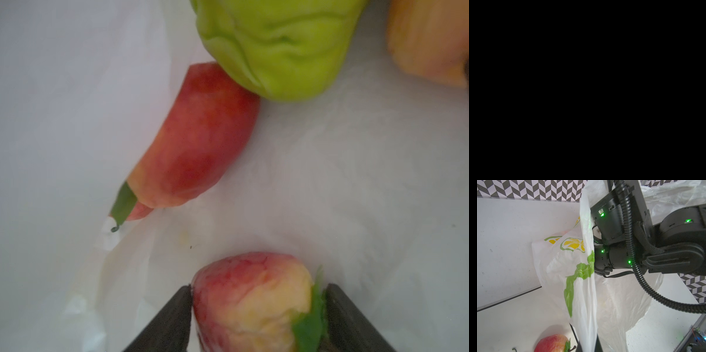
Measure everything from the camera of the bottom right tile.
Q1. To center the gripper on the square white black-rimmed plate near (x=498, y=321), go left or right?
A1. left

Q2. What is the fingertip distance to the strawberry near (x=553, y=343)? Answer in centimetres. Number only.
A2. 13.8

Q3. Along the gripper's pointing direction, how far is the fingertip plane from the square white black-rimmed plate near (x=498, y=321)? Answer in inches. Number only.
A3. 3.5

